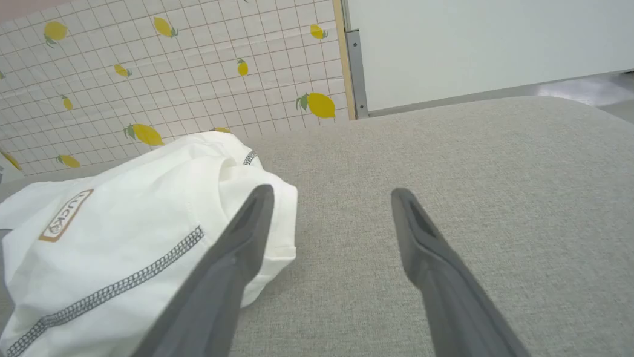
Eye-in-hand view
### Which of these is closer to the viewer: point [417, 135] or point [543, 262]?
Point [543, 262]

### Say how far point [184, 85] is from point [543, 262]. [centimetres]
92.6 cm

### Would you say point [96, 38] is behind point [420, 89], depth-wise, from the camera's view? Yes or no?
No

